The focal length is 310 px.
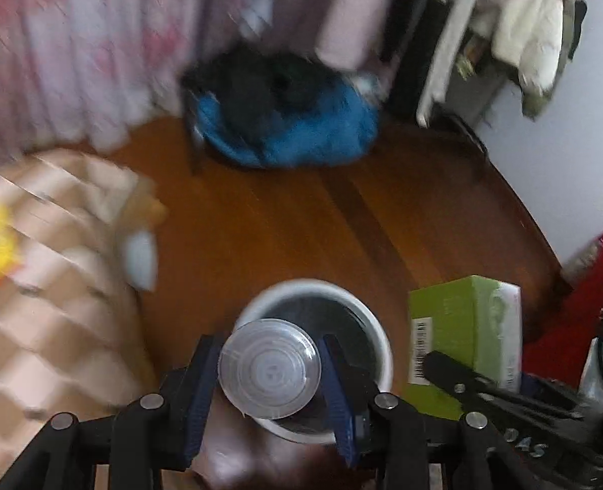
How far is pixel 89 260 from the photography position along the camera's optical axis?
0.255m

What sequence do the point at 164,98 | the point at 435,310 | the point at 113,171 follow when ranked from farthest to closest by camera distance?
the point at 164,98 → the point at 113,171 → the point at 435,310

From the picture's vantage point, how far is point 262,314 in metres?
0.442

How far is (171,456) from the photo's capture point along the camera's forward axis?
57mm

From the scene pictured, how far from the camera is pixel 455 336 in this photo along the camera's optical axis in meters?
0.158

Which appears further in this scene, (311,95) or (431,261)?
(431,261)

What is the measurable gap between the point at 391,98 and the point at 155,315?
3.149ft

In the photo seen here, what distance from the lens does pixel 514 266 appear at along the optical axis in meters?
1.153

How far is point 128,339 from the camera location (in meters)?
0.279

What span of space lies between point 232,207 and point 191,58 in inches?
21.36

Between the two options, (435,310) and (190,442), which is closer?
(190,442)

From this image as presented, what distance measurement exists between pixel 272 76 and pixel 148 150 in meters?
0.471

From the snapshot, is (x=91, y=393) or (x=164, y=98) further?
(x=164, y=98)

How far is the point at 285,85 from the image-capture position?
782mm

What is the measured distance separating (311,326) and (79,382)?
421mm

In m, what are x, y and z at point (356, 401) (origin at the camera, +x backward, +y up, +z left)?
(-0.078, -0.043, -0.016)

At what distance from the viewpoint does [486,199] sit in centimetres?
134.4

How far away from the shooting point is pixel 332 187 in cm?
103.1

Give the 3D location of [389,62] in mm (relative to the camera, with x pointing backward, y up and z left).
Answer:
(-1128, 780, -396)

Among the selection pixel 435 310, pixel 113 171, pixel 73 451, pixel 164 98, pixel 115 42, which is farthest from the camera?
pixel 164 98

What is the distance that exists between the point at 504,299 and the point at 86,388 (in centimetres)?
31.9

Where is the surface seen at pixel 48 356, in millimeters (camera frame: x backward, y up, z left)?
(-187, -94, 214)

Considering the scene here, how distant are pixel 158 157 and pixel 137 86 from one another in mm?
296
